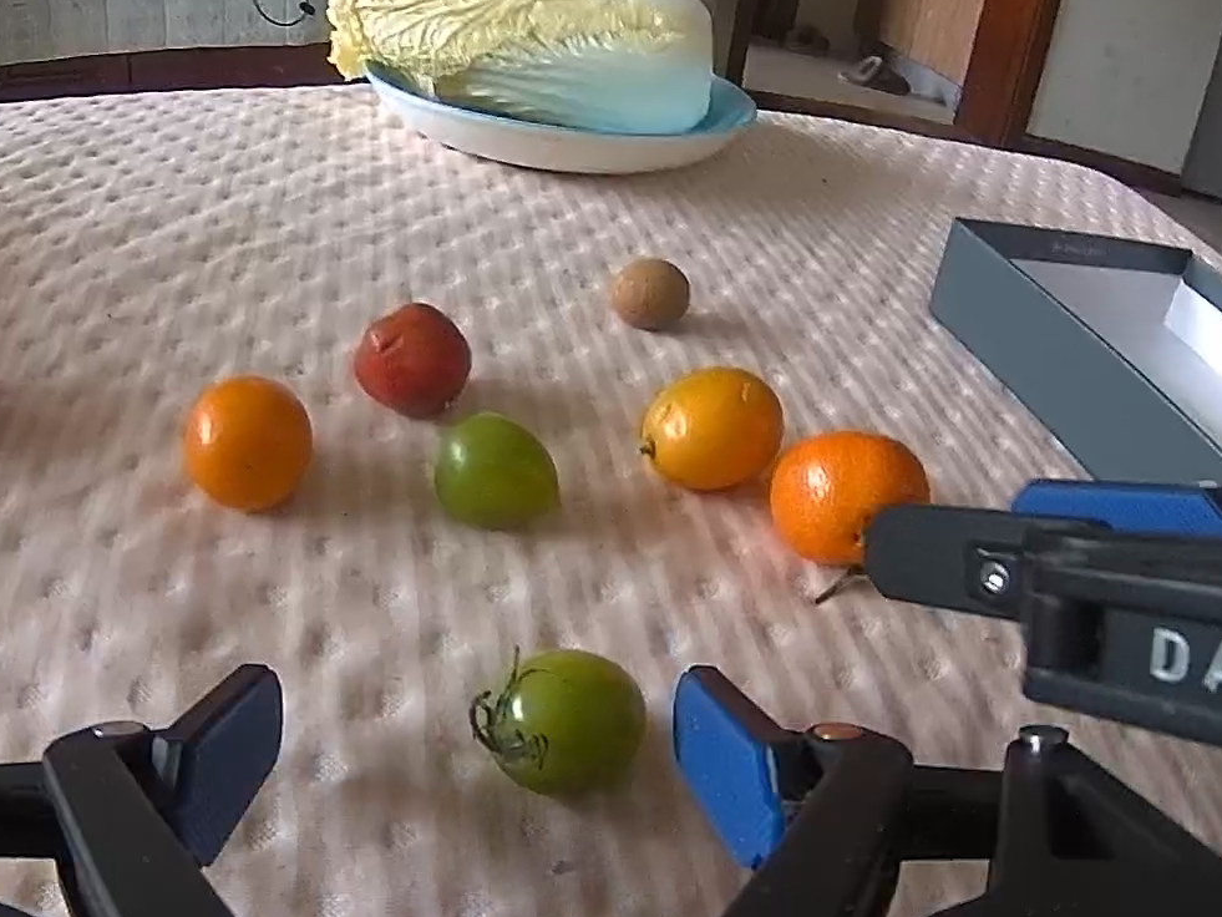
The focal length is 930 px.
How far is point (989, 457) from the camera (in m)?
0.27
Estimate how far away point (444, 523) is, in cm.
22.4
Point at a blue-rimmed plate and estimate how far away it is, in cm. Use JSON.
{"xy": [498, 138], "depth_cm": 38.9}
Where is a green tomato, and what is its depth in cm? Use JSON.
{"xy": [561, 723], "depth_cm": 15.4}
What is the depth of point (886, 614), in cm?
21.0
